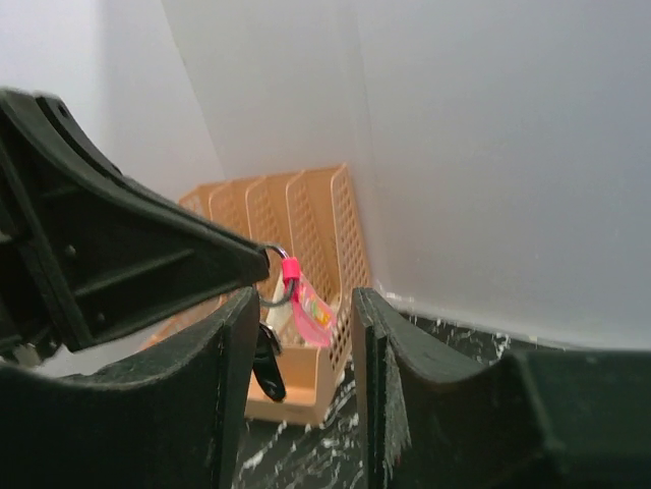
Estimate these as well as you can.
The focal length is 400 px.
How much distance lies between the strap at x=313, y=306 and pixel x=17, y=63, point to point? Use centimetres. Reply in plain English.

The Euclidean distance from the strap at x=313, y=306 to pixel x=17, y=63 measures 71.9 cm.

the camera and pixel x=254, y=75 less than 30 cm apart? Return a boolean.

False

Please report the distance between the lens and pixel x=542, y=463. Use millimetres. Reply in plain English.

From the lens, pixel x=542, y=463 is about 34 mm away.

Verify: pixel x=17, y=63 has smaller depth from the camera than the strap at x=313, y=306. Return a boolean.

False

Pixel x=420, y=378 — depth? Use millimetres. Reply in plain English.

From the lens, pixel x=420, y=378 is about 60 mm away.

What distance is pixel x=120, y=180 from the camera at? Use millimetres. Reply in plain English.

The z-distance from the camera to pixel x=120, y=180 is 173 mm.

